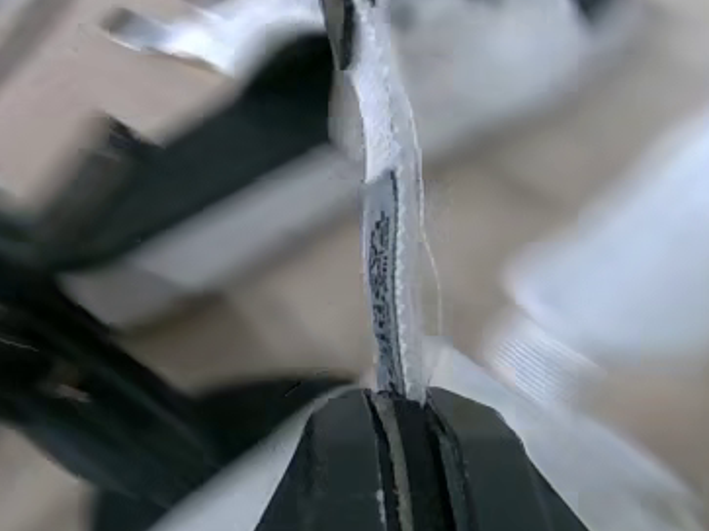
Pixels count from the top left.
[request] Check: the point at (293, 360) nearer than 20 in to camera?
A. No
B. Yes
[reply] B
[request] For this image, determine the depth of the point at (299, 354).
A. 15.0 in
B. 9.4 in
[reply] B
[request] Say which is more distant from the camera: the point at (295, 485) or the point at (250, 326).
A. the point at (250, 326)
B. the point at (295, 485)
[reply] A
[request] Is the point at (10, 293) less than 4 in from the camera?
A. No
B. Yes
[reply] A
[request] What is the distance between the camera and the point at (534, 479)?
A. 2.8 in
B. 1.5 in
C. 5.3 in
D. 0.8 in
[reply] A
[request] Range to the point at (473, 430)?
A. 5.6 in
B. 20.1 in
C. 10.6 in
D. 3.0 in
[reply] D
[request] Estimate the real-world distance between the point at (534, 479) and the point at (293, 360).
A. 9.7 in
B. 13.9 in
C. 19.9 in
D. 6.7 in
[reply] D
